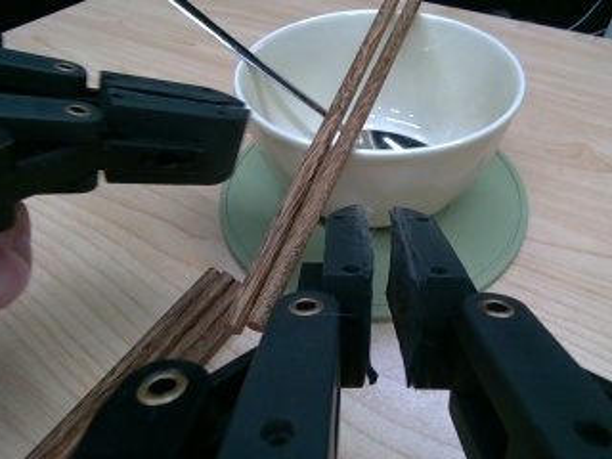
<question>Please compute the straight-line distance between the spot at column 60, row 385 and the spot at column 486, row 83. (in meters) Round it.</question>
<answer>around 0.22 m</answer>
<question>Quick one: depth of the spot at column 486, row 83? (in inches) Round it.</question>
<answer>around 7 in</answer>
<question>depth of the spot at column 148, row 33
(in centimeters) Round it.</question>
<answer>around 39 cm</answer>
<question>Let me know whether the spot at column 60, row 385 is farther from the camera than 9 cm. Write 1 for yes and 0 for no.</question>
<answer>1</answer>
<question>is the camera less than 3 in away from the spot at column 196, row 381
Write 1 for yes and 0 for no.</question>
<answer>1</answer>
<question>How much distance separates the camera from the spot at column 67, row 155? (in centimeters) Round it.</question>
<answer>around 10 cm</answer>
